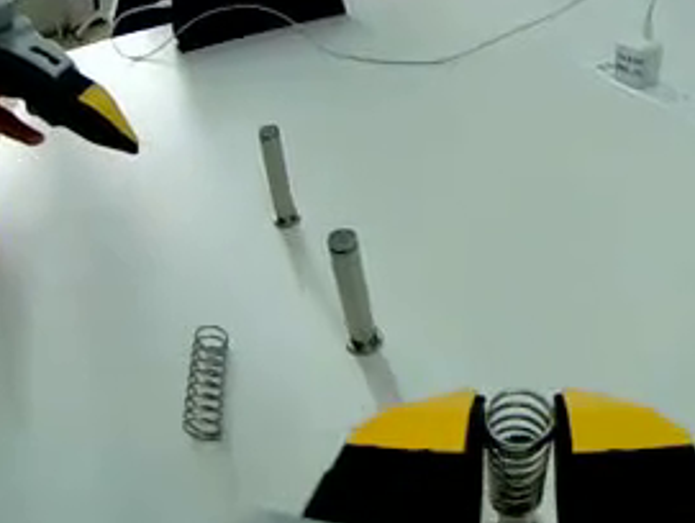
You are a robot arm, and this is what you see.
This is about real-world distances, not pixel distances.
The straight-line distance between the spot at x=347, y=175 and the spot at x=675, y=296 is 0.21 m.
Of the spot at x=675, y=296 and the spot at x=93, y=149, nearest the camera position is the spot at x=675, y=296.
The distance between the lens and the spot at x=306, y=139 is 0.39 m.
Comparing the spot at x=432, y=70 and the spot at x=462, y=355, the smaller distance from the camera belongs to the spot at x=462, y=355.
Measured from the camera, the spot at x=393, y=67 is 0.48 m away.
